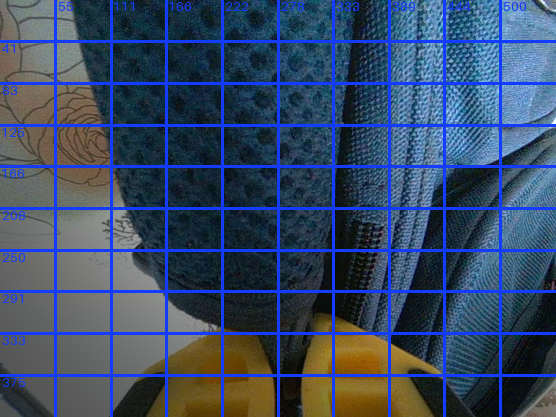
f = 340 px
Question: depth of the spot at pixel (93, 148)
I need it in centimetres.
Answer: About 9.6 cm

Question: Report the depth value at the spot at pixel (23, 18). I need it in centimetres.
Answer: About 7.9 cm

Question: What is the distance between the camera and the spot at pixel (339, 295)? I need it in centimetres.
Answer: About 8.9 cm

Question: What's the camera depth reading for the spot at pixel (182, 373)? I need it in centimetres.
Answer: About 6.3 cm

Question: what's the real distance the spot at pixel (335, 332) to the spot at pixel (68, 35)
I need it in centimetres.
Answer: About 9.9 cm

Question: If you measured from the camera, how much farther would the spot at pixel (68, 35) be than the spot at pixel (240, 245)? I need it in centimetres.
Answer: About 2.4 cm

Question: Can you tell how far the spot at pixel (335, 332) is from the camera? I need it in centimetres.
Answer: About 7.9 cm

